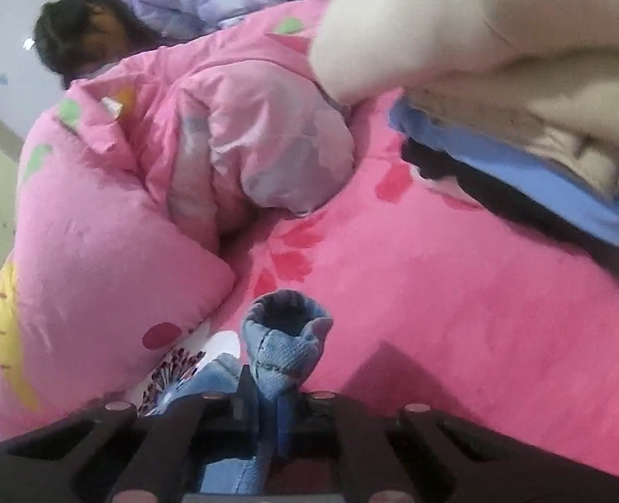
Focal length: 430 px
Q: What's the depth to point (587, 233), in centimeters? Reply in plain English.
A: Approximately 15.9 centimetres.
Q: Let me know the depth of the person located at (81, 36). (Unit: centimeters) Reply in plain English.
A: Depth: 70.2 centimetres.
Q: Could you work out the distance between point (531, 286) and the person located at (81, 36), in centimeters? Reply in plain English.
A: Best guess: 86.9 centimetres.
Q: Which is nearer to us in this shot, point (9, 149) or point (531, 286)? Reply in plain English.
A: Point (531, 286).
